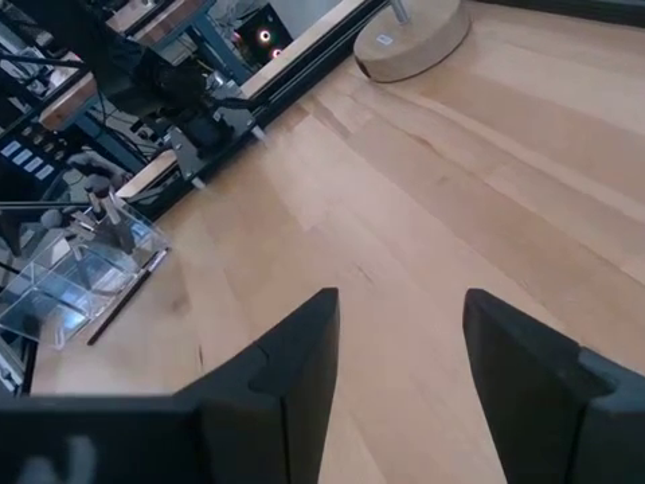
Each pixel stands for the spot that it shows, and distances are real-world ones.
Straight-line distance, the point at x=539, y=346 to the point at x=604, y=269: 22.2 cm.
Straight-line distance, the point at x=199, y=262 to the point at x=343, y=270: 20.7 cm.
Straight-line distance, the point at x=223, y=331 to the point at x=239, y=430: 38.7 cm.
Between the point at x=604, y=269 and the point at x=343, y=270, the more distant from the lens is the point at x=343, y=270.
